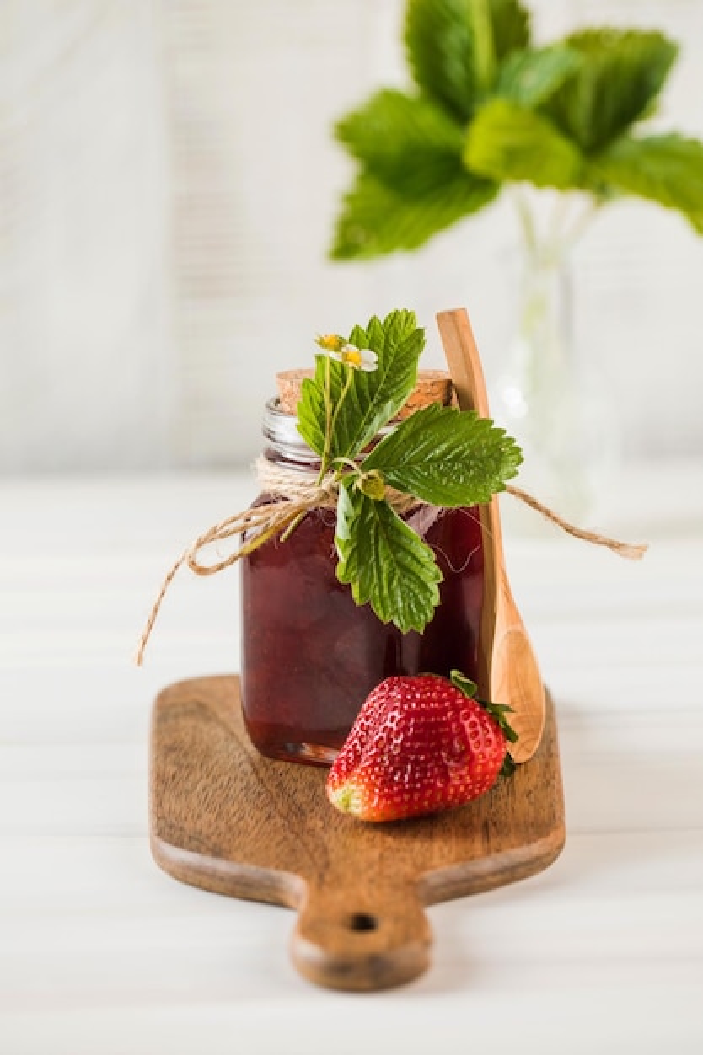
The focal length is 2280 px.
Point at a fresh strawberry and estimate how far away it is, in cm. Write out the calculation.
Pixel: (418, 749)
Endpoints: (327, 792), (508, 708)
Apparent span = √((508 - 327)² + (792 - 708)²) = 200 px
Physical span ≈ 5.5 cm
Distance from the camera = focal length · physical span / apparent span = 2280 · 5.5 / 200 = 62.7 cm
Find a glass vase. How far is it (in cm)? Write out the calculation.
Pixel: (553, 386)
Endpoints: (523, 204), (567, 518)
Apparent span = √((567 - 523)² + (518 - 204)²) = 317 px
Physical span ≈ 13.7 cm
Distance from the camera = focal length · physical span / apparent span = 2280 · 13.7 / 317 = 98.5 cm
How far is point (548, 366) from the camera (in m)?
0.989
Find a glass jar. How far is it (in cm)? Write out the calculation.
Pixel: (327, 622)
Endpoints: (273, 757), (418, 504)
Apparent span = √((418 - 273)² + (757 - 504)²) = 292 px
Physical span ≈ 8.6 cm
Distance from the camera = focal length · physical span / apparent span = 2280 · 8.6 / 292 = 67.2 cm
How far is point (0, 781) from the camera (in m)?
0.691
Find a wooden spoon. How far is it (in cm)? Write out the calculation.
Pixel: (498, 605)
Endpoints: (457, 309), (525, 760)
Apparent span = √((525 - 457)² + (760 - 309)²) = 456 px
Physical span ≈ 13.7 cm
Distance from the camera = focal length · physical span / apparent span = 2280 · 13.7 / 456 = 68.5 cm
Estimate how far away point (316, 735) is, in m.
0.677
